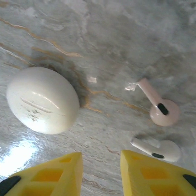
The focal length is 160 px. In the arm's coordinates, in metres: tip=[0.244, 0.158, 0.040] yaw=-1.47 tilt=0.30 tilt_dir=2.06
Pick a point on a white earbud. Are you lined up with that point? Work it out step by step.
White earbud: at (158, 150)
Spot straight below the gripper: (112, 124)
Gap right in the picture ~ 0.033 m
Gap up in the picture ~ -0.008 m
Picture right, in the arm's axes = (cos(yaw), sin(yaw)) = (cos(-1.47), sin(-1.47)) = (0.101, -0.995)
Picture up, in the arm's axes = (-sin(yaw), cos(yaw)) = (0.995, 0.101)
Move = gap right * picture right + gap up * picture up = 0.033 * (0.101, -0.995) + (-0.008) * (0.995, 0.101) = (-0.005, -0.034) m
Goal = tip + move = (0.244, 0.158) + (-0.005, -0.034) = (0.239, 0.124) m
Length of the move = sqrt((-0.005)**2 + (-0.034)**2) = 0.034 m
Lined up (within 0.02 m)? 0.034 >= 0.02, so no
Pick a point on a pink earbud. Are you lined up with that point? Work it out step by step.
Pink earbud: at (161, 108)
Spot straight below the gripper: (112, 124)
Gap right in the picture ~ 0.030 m
Gap up in the picture ~ 0.023 m
Picture right, in the arm's axes = (cos(yaw), sin(yaw)) = (cos(-1.47), sin(-1.47)) = (0.101, -0.995)
Picture up, in the arm's axes = (-sin(yaw), cos(yaw)) = (0.995, 0.101)
Move = gap right * picture right + gap up * picture up = 0.030 * (0.101, -0.995) + 0.023 * (0.995, 0.101) = (0.026, -0.028) m
Goal = tip + move = (0.244, 0.158) + (0.026, -0.028) = (0.270, 0.130) m
Length of the move = sqrt(0.026**2 + (-0.028)**2) = 0.038 m
Lined up (within 0.02 m)? 0.038 >= 0.02, so no
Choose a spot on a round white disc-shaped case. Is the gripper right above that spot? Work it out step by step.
Round white disc-shaped case: at (43, 99)
Spot straight below the gripper: (112, 124)
Gap right in the picture ~ -0.037 m
Gap up in the picture ~ 0.030 m
Picture right, in the arm's axes = (cos(yaw), sin(yaw)) = (cos(-1.47), sin(-1.47)) = (0.101, -0.995)
Picture up, in the arm's axes = (-sin(yaw), cos(yaw)) = (0.995, 0.101)
Move = gap right * picture right + gap up * picture up = -0.037 * (0.101, -0.995) + 0.030 * (0.995, 0.101) = (0.026, 0.040) m
Goal = tip + move = (0.244, 0.158) + (0.026, 0.040) = (0.270, 0.198) m
Length of the move = sqrt(0.026**2 + 0.040**2) = 0.048 m
Lined up (within 0.02 m)? 0.048 >= 0.02, so no
